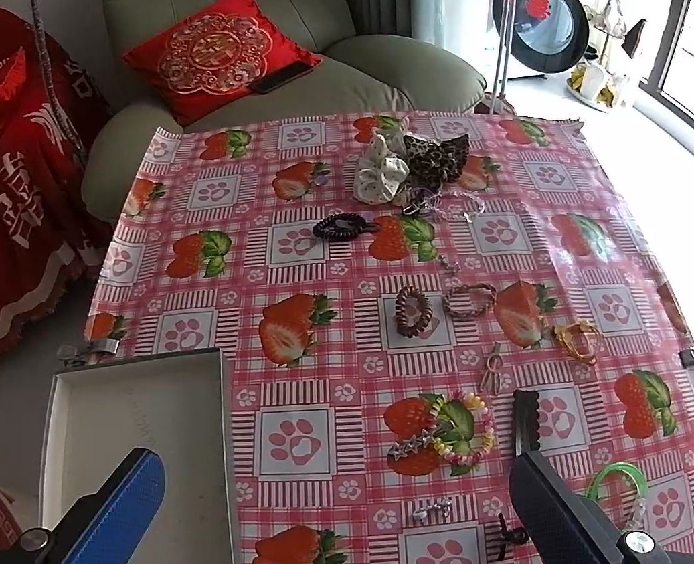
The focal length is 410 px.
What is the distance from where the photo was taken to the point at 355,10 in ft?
3.987

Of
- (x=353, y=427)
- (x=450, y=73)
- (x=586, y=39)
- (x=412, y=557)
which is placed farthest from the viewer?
(x=586, y=39)

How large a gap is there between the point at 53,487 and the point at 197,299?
272 mm

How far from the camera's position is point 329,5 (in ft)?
3.804

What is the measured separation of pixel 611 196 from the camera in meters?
0.547

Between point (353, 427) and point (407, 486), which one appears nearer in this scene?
point (407, 486)

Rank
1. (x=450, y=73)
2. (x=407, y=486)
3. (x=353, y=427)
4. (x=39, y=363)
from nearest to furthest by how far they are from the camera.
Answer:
(x=407, y=486)
(x=353, y=427)
(x=450, y=73)
(x=39, y=363)

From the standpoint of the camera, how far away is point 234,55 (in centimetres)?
96.3

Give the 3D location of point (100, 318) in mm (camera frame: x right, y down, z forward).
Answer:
(-310, 38, 454)

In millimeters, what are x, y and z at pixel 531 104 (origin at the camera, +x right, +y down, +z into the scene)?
(928, -925, 1822)

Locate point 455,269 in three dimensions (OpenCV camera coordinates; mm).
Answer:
(124, -15, 464)

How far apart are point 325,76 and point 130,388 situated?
0.875 meters

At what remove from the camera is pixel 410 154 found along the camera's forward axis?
538 millimetres

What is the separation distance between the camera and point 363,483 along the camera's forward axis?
1.088 feet

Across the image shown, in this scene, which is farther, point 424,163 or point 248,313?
point 424,163

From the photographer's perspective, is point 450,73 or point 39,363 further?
point 39,363

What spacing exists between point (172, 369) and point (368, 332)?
8.16 inches

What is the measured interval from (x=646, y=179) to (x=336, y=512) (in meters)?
1.939

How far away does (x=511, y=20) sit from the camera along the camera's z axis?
1126 millimetres

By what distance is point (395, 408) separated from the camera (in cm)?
37.3

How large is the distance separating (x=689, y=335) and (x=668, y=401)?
11.8 cm

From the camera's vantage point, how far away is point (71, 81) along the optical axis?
3.721ft

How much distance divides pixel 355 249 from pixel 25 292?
1.015m
